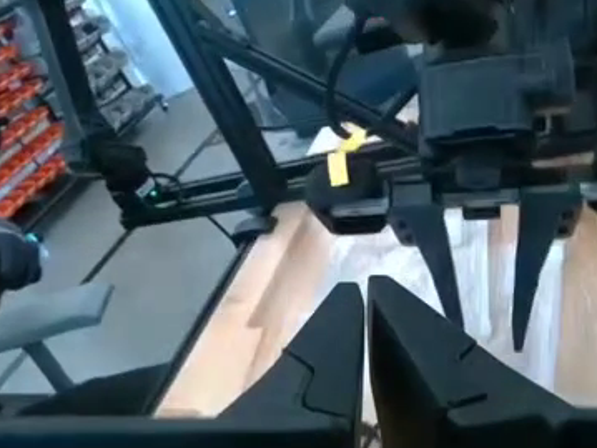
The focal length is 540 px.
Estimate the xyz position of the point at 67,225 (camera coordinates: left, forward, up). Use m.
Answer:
(1.461, 3.444, -0.008)

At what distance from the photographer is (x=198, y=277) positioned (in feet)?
7.340

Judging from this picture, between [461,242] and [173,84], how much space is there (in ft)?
13.799

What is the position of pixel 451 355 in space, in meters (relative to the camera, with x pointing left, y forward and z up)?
(-0.020, 0.071, -0.017)

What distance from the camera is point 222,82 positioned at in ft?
2.001

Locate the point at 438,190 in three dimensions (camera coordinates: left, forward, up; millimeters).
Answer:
(-75, 290, 18)

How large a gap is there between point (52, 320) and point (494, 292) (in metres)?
0.754

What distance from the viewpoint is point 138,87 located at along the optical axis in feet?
14.029

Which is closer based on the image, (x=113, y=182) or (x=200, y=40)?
(x=200, y=40)

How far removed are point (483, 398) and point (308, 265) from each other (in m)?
0.501

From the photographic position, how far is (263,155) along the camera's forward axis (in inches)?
26.16

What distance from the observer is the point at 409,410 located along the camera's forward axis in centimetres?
7.3

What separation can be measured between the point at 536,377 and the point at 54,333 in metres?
0.789

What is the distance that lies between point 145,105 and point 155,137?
48.4 centimetres

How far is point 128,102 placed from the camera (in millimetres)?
4207

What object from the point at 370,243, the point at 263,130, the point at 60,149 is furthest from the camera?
the point at 60,149

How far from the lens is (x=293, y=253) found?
590mm

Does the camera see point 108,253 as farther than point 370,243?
Yes

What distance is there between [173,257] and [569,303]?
224.5cm

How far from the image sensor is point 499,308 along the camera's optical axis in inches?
16.01

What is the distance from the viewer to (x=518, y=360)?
0.366m

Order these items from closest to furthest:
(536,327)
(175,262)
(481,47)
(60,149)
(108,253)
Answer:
(481,47) → (536,327) → (60,149) → (175,262) → (108,253)

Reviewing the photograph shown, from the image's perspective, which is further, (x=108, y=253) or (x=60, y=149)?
(x=108, y=253)
